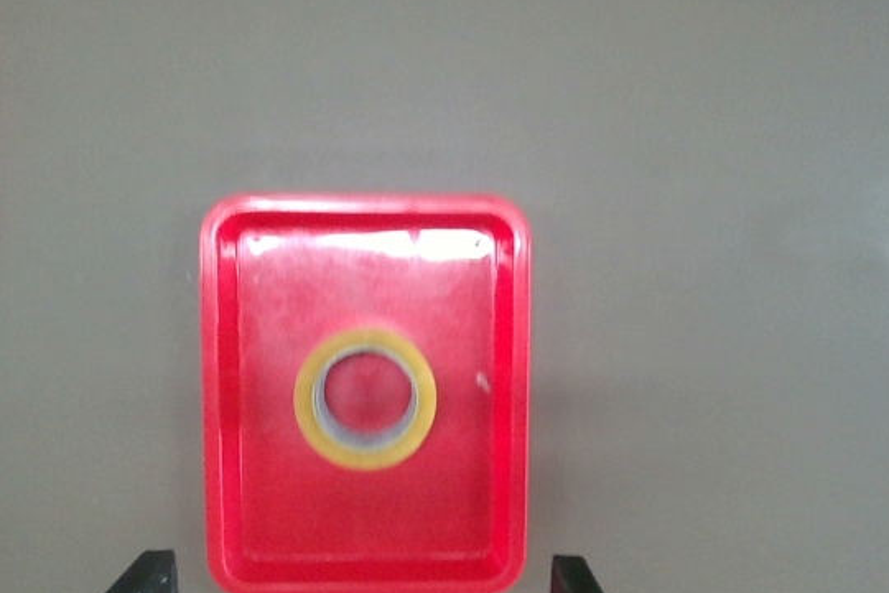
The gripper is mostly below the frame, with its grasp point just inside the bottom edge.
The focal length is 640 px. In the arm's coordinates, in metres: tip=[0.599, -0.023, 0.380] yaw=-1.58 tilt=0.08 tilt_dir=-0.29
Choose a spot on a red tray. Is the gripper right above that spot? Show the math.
Red tray: at (366, 318)
Spot straight below the gripper: (386, 391)
Gap right in the image ~ -0.016 m
Gap up in the image ~ 0.062 m
Image right, in the arm's axes = (cos(yaw), sin(yaw)) = (cos(-1.58), sin(-1.58)) = (-0.009, -1.000)
Image up, in the arm's axes = (-sin(yaw), cos(yaw)) = (1.000, -0.009)
Move = gap right * image right + gap up * image up = -0.016 * (-0.009, -1.000) + 0.062 * (1.000, -0.009) = (0.062, 0.015) m
New position = tip + move = (0.599, -0.023) + (0.062, 0.015) = (0.661, -0.008) m
Distance to move = sqrt(0.062**2 + 0.015**2) = 0.064 m
Lined up (within 0.02 m)? 0.064 >= 0.02, so no
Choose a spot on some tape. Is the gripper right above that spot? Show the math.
Tape: at (354, 450)
Spot straight below the gripper: (386, 391)
Gap right in the image ~ -0.025 m
Gap up in the image ~ -0.041 m
Image right, in the arm's axes = (cos(yaw), sin(yaw)) = (cos(-1.58), sin(-1.58)) = (-0.009, -1.000)
Image up, in the arm's axes = (-sin(yaw), cos(yaw)) = (1.000, -0.009)
Move = gap right * image right + gap up * image up = -0.025 * (-0.009, -1.000) + (-0.041) * (1.000, -0.009) = (-0.041, 0.025) m
New position = tip + move = (0.599, -0.023) + (-0.041, 0.025) = (0.558, 0.002) m
Distance to move = sqrt((-0.041)**2 + 0.025**2) = 0.048 m
Lined up (within 0.02 m)? 0.048 >= 0.02, so no
